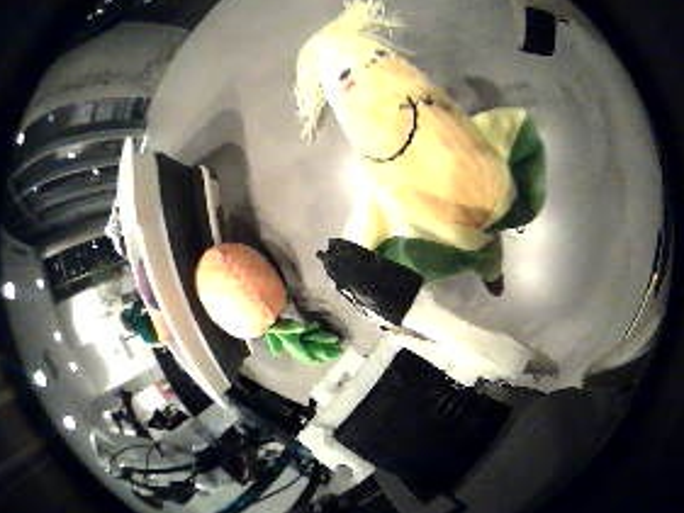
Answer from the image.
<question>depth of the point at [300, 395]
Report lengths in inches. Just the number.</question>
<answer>12.0</answer>
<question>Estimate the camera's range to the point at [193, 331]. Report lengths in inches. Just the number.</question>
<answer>6.3</answer>
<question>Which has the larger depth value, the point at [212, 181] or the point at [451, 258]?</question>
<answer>point at [212, 181]</answer>
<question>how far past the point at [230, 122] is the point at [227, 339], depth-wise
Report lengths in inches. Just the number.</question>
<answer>1.6</answer>
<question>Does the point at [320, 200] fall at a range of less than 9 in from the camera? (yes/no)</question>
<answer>Yes</answer>
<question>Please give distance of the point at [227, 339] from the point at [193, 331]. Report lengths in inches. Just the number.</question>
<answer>2.5</answer>
